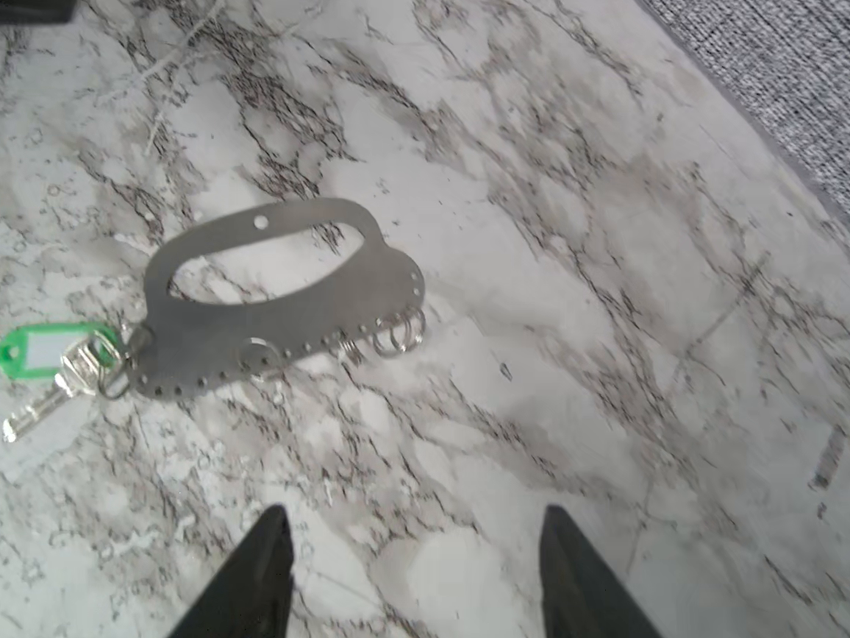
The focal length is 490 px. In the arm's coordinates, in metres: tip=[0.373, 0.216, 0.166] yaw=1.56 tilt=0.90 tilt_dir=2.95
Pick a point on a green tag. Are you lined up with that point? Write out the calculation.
Green tag: pixel (31, 349)
Spot straight below the gripper: (341, 507)
Gap right in the image ≈ -0.145 m
Gap up in the image ≈ 0.062 m
Image right, in the arm's axes = (cos(yaw), sin(yaw)) = (cos(1.56), sin(1.56)) = (0.011, 1.000)
Image up, in the arm's axes = (-sin(yaw), cos(yaw)) = (-1.000, 0.011)
Move = gap right × image right + gap up × image up = -0.145 × (0.011, 1.000) + 0.062 × (-1.000, 0.011) = (-0.064, -0.144) m
New position = tip + move = (0.373, 0.216) + (-0.064, -0.144) = (0.309, 0.072) m
Distance to move = √((-0.064)² + (-0.144)²) = 0.158 m
Lined up (within 0.02 m)? 0.158 ≥ 0.02, so no
